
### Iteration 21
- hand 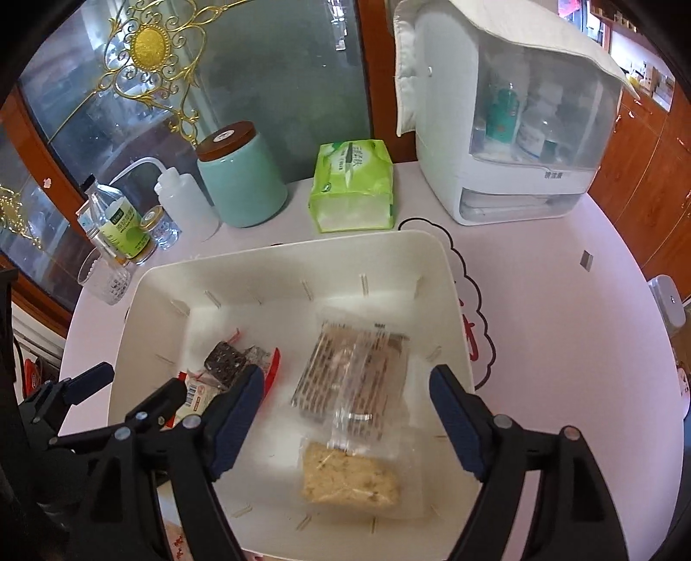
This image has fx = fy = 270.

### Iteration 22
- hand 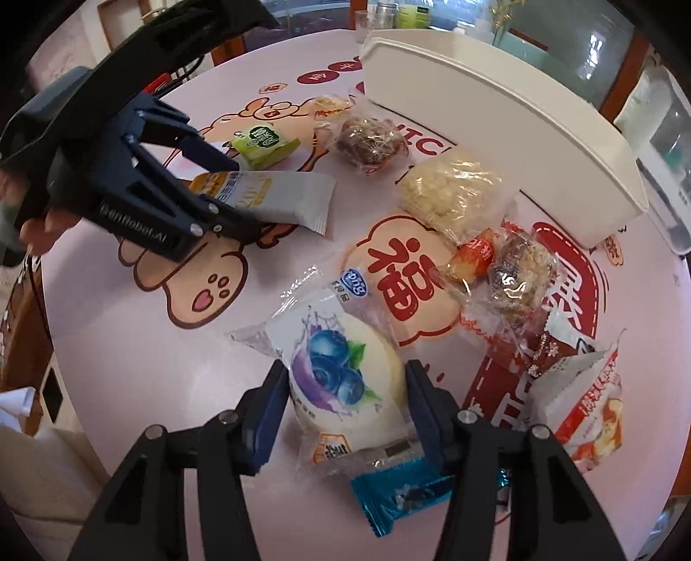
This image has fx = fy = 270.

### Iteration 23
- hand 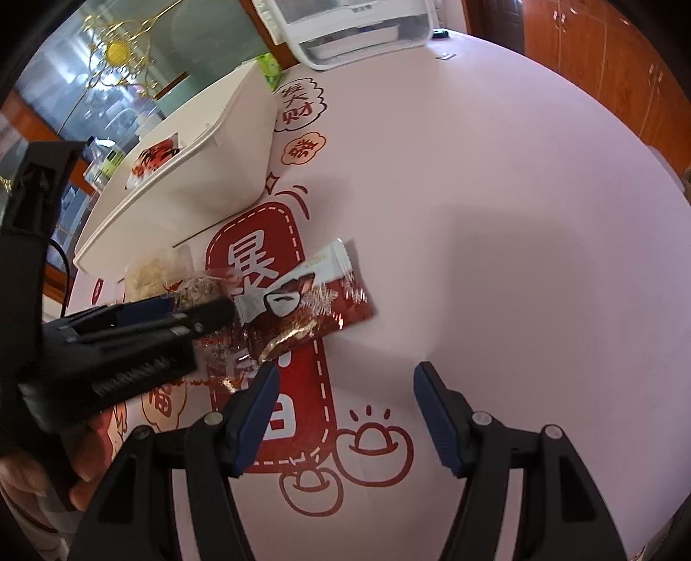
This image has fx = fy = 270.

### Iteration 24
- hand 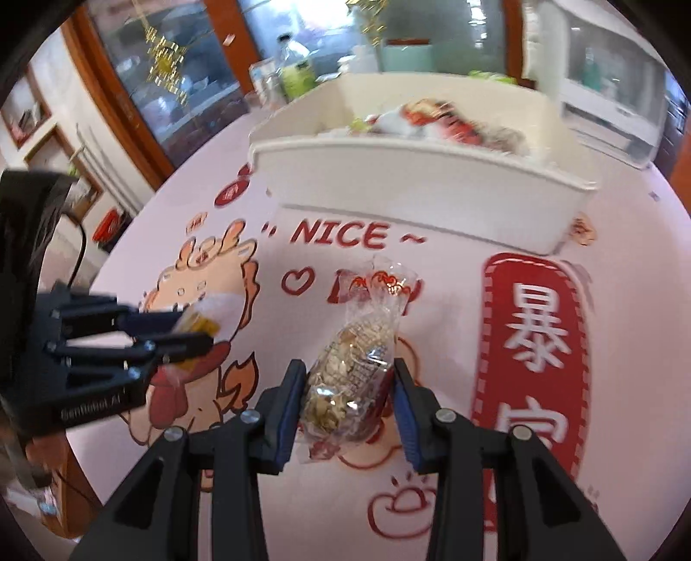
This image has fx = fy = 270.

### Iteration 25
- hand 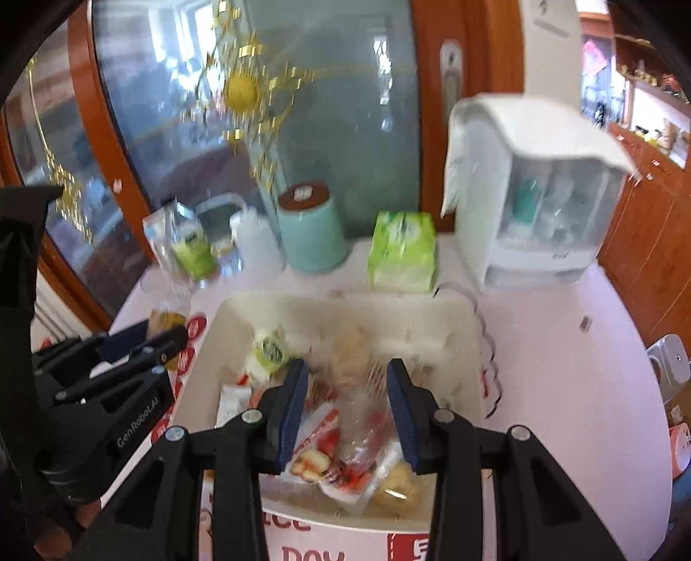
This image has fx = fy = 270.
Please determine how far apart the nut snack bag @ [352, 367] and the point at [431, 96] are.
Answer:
Approx. 0.431m.
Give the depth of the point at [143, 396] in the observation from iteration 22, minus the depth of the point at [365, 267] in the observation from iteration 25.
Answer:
-0.337m.
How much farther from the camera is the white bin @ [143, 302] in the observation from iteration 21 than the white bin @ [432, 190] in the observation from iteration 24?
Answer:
0.053m.
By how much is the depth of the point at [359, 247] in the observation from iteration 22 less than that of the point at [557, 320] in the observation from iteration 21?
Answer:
0.066m.
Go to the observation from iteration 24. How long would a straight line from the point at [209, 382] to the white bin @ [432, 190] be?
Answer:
Approx. 0.232m.
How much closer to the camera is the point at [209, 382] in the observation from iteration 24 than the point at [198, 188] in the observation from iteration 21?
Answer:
0.131m.
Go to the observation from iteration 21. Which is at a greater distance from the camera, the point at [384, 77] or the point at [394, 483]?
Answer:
The point at [384, 77].
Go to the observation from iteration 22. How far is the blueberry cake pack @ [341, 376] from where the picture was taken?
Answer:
Approx. 0.100m.
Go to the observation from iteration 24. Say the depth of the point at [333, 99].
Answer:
Approx. 0.317m.
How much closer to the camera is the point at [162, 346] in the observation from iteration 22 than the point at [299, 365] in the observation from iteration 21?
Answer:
0.112m.
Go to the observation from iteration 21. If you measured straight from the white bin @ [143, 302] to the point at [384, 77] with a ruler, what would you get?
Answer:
Approx. 0.435m.
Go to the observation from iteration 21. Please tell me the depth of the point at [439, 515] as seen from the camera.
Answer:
Approx. 0.148m.
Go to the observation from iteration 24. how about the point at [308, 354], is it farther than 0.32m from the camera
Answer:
No.
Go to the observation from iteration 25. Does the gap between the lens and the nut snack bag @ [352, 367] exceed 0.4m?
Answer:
No.
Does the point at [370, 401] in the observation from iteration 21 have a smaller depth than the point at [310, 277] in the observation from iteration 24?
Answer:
Yes.
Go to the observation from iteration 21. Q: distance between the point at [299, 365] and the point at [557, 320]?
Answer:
Approx. 0.297m.
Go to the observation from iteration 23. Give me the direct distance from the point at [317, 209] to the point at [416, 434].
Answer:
Approx. 0.168m.
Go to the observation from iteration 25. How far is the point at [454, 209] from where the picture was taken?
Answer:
Approx. 0.430m.
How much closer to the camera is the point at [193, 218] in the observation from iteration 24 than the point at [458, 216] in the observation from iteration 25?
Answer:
0.088m.
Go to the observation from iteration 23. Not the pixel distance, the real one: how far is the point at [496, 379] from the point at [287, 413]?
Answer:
Approx. 0.118m.
